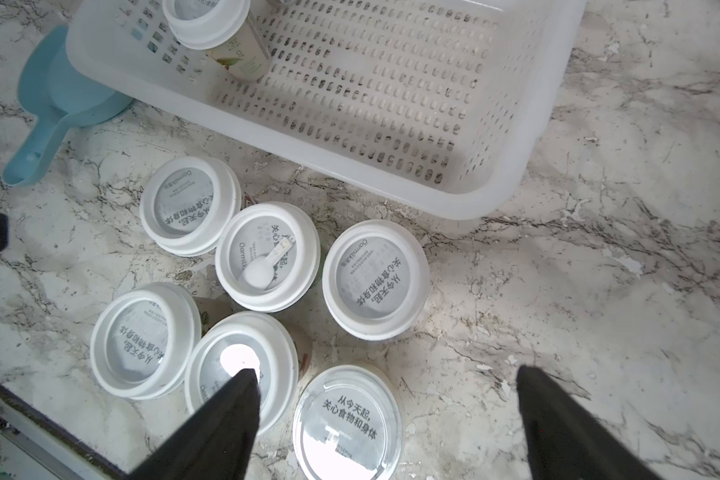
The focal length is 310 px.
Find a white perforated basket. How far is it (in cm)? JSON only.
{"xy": [420, 45], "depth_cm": 31.4}
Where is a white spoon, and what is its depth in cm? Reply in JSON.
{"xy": [259, 270], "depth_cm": 21.3}
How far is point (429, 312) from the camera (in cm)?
26.2
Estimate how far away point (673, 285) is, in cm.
24.4
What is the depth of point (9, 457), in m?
0.276
